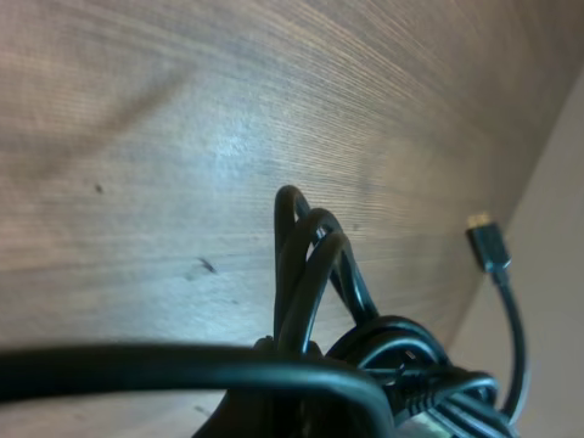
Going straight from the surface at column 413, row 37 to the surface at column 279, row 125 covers 147 mm.
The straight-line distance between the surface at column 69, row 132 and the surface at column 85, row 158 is 13 mm.
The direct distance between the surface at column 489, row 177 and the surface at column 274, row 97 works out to 448 mm.
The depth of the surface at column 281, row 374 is 72 mm.
